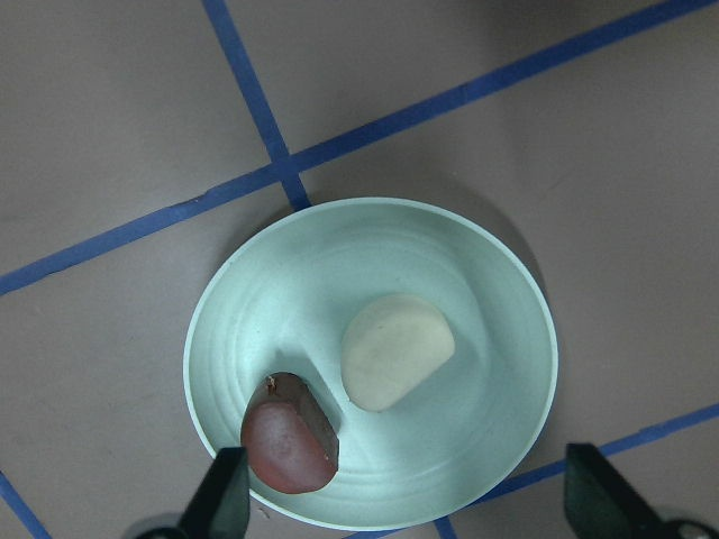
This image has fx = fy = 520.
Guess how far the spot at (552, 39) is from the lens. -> 10.1 inches.
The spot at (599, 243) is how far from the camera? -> 11.3 inches.
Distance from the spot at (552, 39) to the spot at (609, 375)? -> 7.7 inches.
